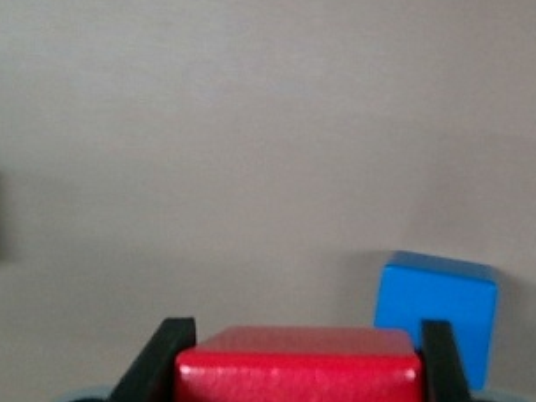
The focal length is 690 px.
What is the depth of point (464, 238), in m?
0.332
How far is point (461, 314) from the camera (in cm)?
28.0
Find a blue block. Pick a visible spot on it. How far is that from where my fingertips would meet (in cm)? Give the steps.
Where the fingertips would meet: at (310, 358), depth ≈ 16.4 cm
Blue block: at (424, 284), depth ≈ 28.4 cm
Forward = object depth - fingertip depth = 28.4 - 16.4 = 12.0 cm
Right of the fingertips ≈ 3.9 cm
Down from the fingertips ≈ 1.3 cm
Straight-line distance = sqrt(forward^2 + right^2 + down^2) = sqrt(12.0^2 + 3.9^2 + 1.3^2) = 12.7 cm
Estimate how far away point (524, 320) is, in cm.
32.5
